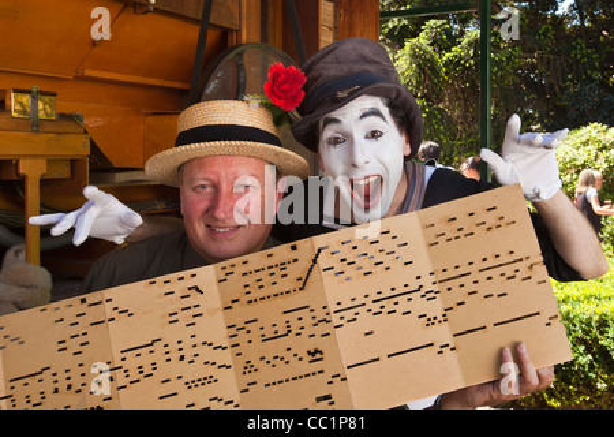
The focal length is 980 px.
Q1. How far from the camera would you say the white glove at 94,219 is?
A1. 66.9 in

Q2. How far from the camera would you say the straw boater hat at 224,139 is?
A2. 66.6 in

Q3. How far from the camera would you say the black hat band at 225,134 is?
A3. 66.8 in

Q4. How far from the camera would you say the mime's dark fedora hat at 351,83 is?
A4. 66.7 in

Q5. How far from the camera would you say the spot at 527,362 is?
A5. 58.7 in

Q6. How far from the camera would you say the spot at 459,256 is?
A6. 59.8 in

